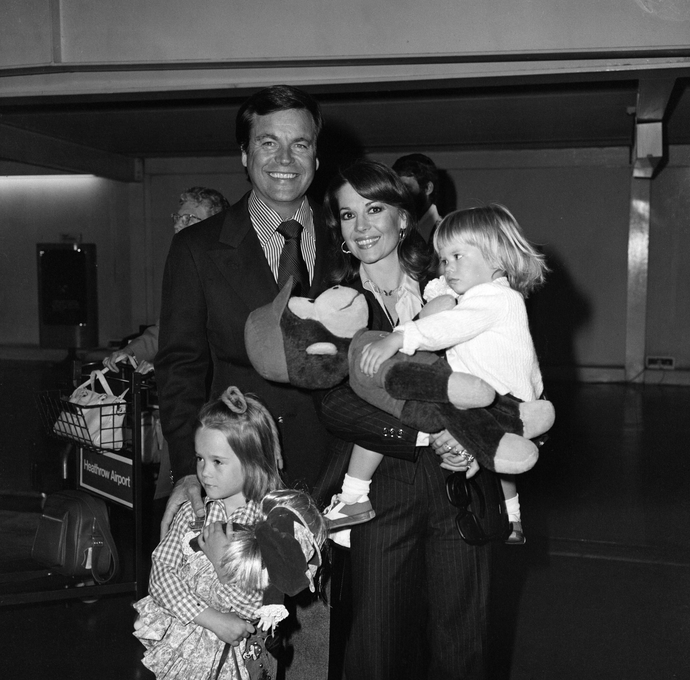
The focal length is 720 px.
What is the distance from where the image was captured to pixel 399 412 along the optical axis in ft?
4.80

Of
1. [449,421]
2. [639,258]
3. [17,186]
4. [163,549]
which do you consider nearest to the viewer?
[449,421]

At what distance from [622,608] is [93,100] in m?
4.13

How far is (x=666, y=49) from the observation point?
11.8ft

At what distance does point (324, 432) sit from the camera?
197 cm

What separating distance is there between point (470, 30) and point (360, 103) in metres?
2.81

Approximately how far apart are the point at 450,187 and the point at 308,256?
793 centimetres

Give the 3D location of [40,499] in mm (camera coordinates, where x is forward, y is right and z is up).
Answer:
(4613, -1943, -1016)

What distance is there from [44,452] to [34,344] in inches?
165

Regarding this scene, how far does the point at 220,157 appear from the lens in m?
10.0

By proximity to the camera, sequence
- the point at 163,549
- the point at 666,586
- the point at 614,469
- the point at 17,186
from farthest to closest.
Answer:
the point at 17,186 > the point at 614,469 > the point at 666,586 > the point at 163,549

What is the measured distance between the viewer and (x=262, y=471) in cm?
179

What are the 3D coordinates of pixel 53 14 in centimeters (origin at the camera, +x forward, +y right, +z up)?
(389, -157, 175)

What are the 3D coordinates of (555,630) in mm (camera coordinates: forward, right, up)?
(3098, 904, -1248)

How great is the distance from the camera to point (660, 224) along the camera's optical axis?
9008mm

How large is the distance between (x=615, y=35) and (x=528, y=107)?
9.96ft

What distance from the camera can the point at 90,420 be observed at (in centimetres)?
325

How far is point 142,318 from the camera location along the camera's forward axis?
34.0 ft

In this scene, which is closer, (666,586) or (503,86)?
(666,586)

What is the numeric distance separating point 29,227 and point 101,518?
6.97m

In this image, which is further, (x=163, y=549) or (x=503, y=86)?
(x=503, y=86)

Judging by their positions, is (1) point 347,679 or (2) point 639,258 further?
(2) point 639,258

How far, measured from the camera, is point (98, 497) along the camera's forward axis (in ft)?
11.5
